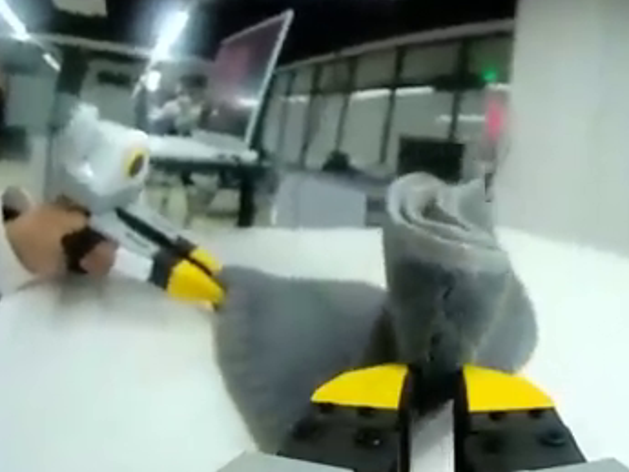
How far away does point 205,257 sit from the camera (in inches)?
13.32

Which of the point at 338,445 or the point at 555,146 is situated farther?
the point at 555,146

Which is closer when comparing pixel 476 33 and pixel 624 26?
pixel 624 26

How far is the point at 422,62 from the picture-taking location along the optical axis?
394.2 centimetres

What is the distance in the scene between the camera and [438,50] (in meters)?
3.751

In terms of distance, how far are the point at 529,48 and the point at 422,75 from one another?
1761 millimetres

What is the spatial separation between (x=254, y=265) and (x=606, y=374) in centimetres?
42.1

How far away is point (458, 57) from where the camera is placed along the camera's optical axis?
3.555 metres

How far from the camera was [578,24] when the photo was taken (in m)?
1.949

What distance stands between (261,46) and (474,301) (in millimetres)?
636

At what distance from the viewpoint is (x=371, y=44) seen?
15.009 feet

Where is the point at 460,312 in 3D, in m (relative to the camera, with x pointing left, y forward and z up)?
(-0.043, 0.111, -0.024)

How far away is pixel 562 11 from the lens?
2029 mm

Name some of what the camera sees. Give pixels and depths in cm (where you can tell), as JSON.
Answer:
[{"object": "monitor", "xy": [245, 71], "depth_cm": 65.5}, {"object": "towel", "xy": [442, 265]}]

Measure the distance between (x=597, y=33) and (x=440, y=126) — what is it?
79.70 inches

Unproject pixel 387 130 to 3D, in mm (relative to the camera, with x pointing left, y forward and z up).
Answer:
(-823, 4295, 1220)

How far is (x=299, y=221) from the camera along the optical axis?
2732 millimetres

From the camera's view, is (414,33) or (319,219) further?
(414,33)
